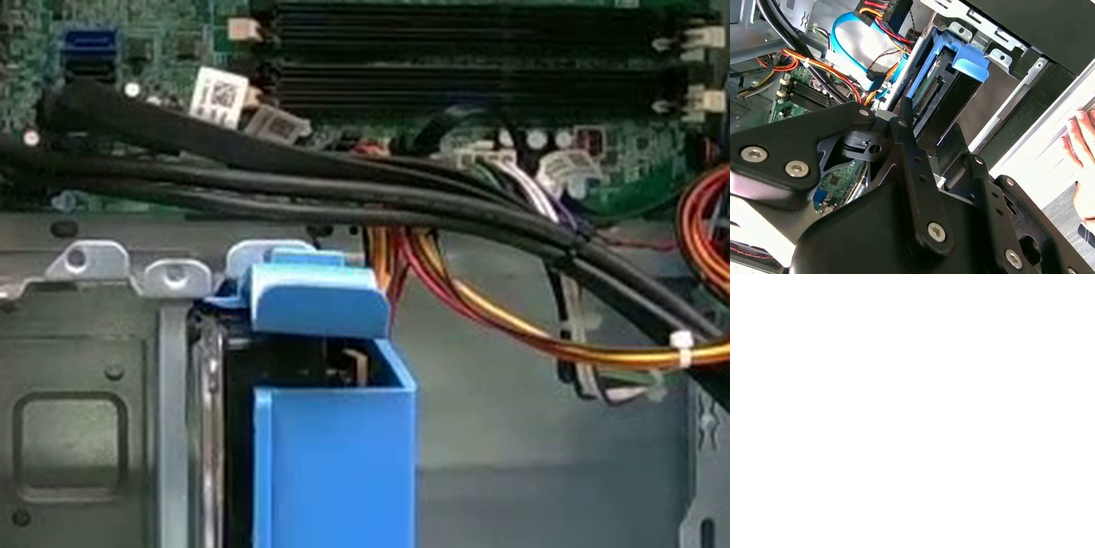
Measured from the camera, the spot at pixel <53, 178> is 28.4 cm away.
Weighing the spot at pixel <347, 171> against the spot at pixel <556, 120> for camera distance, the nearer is the spot at pixel <347, 171>.
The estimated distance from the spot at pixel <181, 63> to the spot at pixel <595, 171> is 13.5 cm.
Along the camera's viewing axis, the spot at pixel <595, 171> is 33.8 cm out.
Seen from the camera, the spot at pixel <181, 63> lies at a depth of 32.6 cm.
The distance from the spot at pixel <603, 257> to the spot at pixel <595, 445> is 11.1 cm.
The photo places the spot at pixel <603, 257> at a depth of 29.0 cm.
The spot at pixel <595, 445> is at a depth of 37.9 cm.
